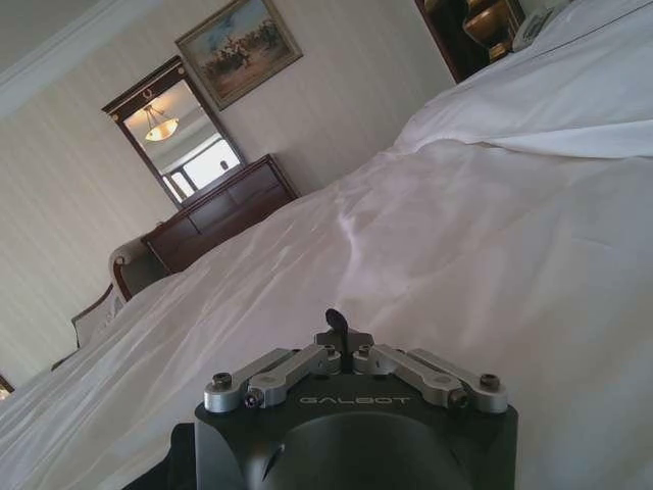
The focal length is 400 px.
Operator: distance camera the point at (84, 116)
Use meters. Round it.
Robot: About 3.14 m.
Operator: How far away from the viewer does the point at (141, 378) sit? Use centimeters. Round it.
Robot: About 50 cm.
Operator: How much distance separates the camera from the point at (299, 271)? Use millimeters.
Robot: About 530 mm.
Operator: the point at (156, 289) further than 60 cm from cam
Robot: Yes.
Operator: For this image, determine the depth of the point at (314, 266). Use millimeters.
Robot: About 518 mm.
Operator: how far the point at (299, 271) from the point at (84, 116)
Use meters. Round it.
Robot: About 3.38 m.
